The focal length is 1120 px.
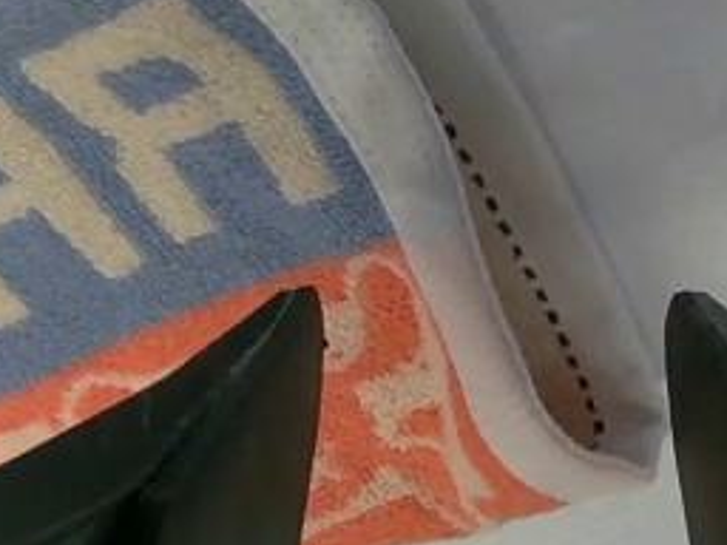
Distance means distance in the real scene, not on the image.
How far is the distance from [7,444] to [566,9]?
5.39 inches

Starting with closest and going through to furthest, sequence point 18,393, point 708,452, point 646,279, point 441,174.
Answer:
1. point 708,452
2. point 441,174
3. point 646,279
4. point 18,393

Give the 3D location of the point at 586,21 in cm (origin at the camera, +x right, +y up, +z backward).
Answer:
(3.3, 3.7, -15.9)

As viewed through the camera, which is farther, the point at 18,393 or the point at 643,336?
the point at 18,393

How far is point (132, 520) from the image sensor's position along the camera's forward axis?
0.260ft

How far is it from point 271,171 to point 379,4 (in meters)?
0.032

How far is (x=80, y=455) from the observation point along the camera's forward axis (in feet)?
0.308

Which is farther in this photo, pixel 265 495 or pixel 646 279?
pixel 646 279

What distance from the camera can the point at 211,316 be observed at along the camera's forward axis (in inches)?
7.64

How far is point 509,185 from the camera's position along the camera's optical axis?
6.95 inches

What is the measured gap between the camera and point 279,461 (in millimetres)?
124

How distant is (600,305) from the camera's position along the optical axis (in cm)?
18.6

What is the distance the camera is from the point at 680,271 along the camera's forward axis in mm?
181

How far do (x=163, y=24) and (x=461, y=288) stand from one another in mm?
59

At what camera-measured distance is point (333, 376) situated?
0.624ft

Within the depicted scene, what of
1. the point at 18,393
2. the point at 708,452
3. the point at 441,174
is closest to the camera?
the point at 708,452

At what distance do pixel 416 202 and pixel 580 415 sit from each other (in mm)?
55

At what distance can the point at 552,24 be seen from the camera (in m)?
0.161

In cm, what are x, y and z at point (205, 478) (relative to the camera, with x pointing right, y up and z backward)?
(-1.2, -1.7, -9.5)

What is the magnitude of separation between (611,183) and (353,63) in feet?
0.151

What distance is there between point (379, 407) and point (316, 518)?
30 mm

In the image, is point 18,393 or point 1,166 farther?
point 18,393

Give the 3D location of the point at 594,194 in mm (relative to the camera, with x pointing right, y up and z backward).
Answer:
(37, 12, -176)
